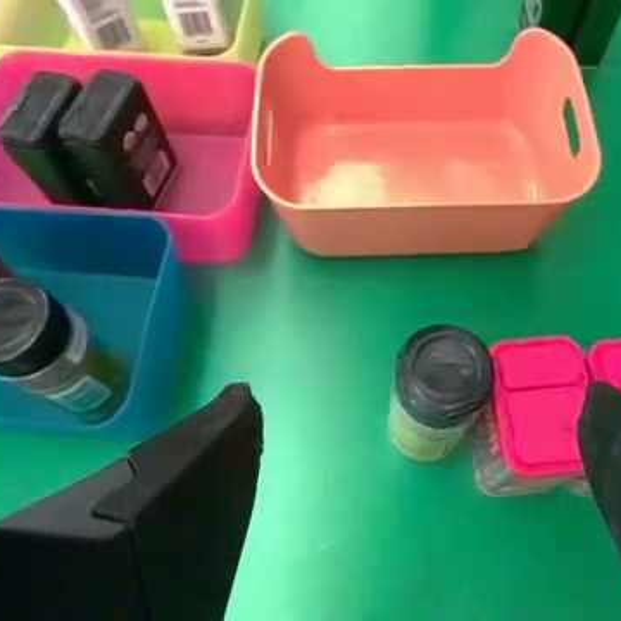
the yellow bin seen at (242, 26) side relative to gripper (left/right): left
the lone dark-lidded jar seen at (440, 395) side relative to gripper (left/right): right
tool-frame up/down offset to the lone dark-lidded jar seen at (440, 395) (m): 0.061 down
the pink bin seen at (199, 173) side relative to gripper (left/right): left
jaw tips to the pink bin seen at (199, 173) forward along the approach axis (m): 0.339
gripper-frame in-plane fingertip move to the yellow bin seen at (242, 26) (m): 0.101 left; 0.115 up
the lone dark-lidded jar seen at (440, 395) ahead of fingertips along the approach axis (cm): 12.3
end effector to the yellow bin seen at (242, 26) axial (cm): 34.6
